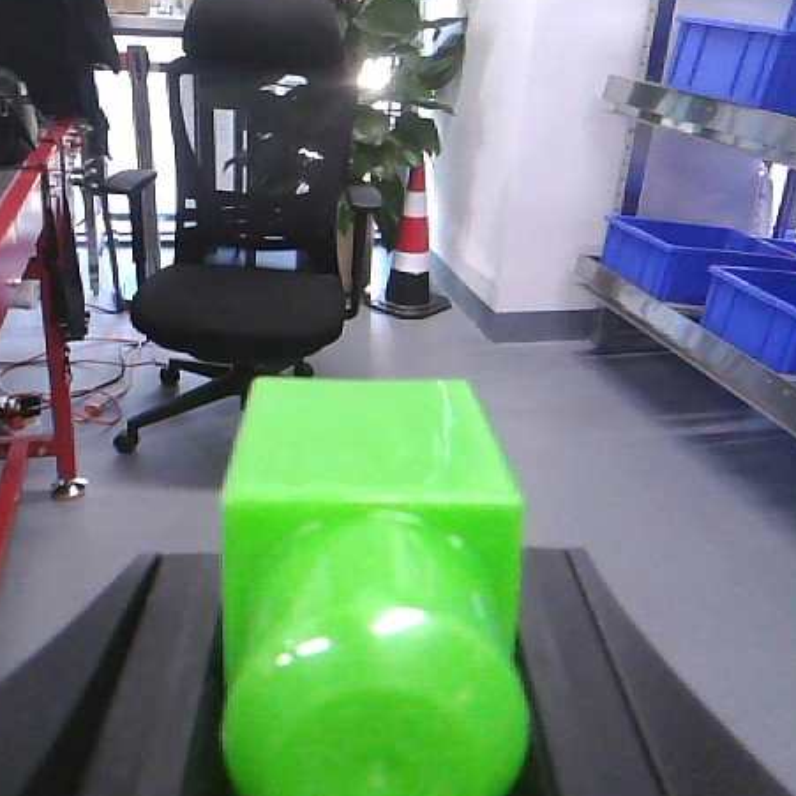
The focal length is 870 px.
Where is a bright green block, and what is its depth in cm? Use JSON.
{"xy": [371, 488], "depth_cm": 9.1}
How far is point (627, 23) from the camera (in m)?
2.485
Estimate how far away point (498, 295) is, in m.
2.790
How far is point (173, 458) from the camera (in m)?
2.126
